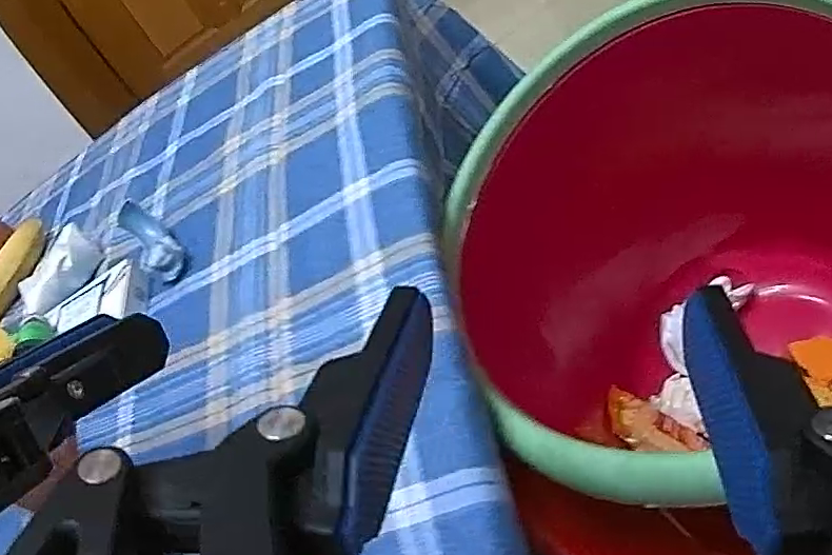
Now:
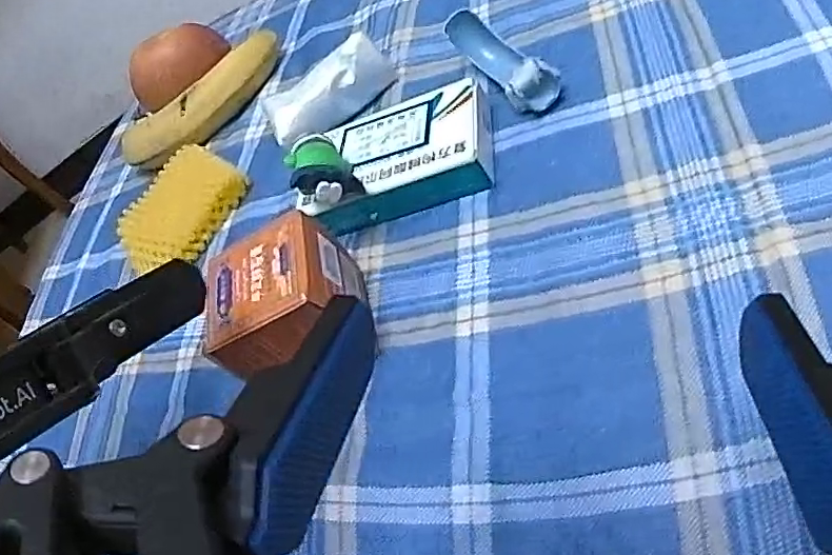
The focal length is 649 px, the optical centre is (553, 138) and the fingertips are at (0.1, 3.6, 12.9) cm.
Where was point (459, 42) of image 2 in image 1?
[131, 226]
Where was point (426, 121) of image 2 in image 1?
[99, 298]
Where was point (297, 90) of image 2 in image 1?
[38, 274]
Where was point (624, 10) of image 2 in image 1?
[241, 180]
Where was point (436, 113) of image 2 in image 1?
[105, 291]
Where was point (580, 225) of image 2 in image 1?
[179, 374]
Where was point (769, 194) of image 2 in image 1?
[285, 340]
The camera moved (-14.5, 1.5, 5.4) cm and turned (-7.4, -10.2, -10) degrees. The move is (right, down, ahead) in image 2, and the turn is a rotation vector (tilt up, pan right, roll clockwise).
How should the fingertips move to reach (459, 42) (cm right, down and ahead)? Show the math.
Match in image 1: (131, 226)
Lens distortion: too large to triangulate
Estimated depth ≈ 30.4 cm
Right of the camera = (x - centre x) * depth / focal length = (459 - 553) * 30.4 / 649 = -4.4 cm
Down from the camera = (y - centre y) * depth / focal length = (42 - 138) * 30.4 / 649 = -4.5 cm
Offset = (right, down, depth) - fingertips = (-4.4, -4.5, 30.4) - (0.1, 3.6, 12.9) = (-4.5, -8.1, 17.5) cm
Is that point where the fingertips would close? no
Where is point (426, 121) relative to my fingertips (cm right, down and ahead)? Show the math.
Match in image 1: (99, 298)
Lens distortion: too large to triangulate
Estimated depth ≈ 27.1 cm
Right of the camera = (x - centre x) * depth / focal length = (426 - 553) * 27.1 / 649 = -5.3 cm
Down from the camera = (y - centre y) * depth / focal length = (121 - 138) * 27.1 / 649 = -0.7 cm
Offset = (right, down, depth) - fingertips = (-5.3, -0.7, 27.1) - (0.1, 3.6, 12.9) = (-5.4, -4.3, 14.2) cm
Is that point where the fingertips would close? no
